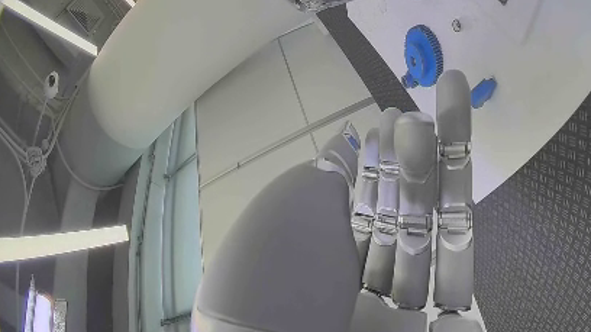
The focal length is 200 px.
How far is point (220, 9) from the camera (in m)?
0.971
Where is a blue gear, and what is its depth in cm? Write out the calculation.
Position in the image: (422, 50)
Opposite edges: (422, 25), (422, 86)
Size in the image = 86 − 25 = 61 px
Physical size ≈ 5.6 cm
Distance from the camera = focal length × physical size ÷ size in the image = 200 × 5.6 ÷ 61 = 18.4 cm
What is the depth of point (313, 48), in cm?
143.9
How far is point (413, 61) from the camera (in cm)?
21.0
